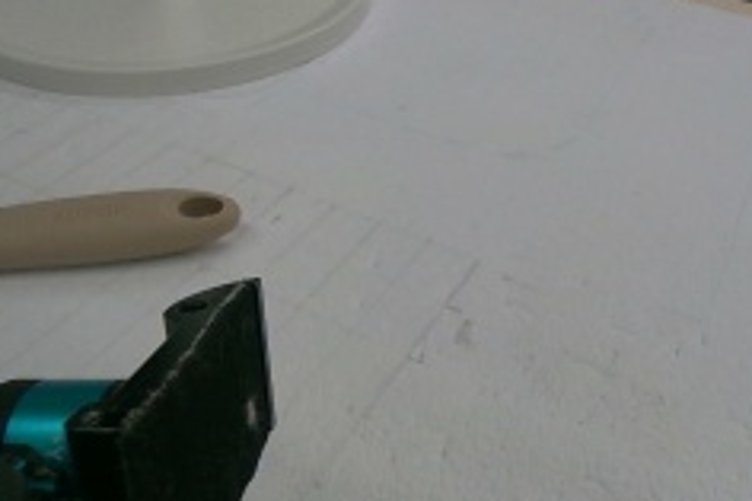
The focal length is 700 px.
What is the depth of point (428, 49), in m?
0.342
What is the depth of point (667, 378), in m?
0.201
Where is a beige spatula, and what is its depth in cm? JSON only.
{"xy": [151, 221], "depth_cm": 21.5}
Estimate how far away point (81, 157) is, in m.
0.266
